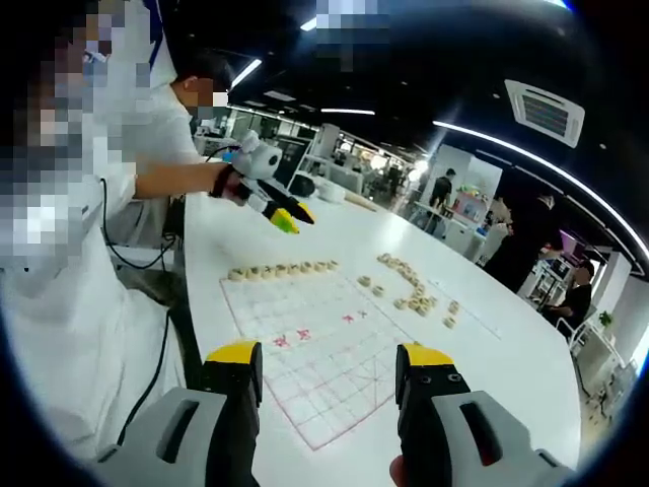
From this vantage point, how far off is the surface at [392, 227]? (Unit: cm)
The camera is 100.0 centimeters from the surface at [392, 227].
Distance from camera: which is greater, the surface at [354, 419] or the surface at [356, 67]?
The surface at [356, 67] sits farther back.
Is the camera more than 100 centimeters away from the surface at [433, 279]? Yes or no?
No.
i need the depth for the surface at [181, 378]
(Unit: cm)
It's roughly 19.3 centimeters from the lens.
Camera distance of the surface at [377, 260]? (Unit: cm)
Depth: 59.3 centimeters.
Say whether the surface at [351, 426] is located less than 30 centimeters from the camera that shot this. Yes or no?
Yes.
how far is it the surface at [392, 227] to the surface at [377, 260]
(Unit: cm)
Somewhere around 46.2 centimeters.
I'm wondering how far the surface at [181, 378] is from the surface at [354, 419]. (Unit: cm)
22.3 centimeters or so.
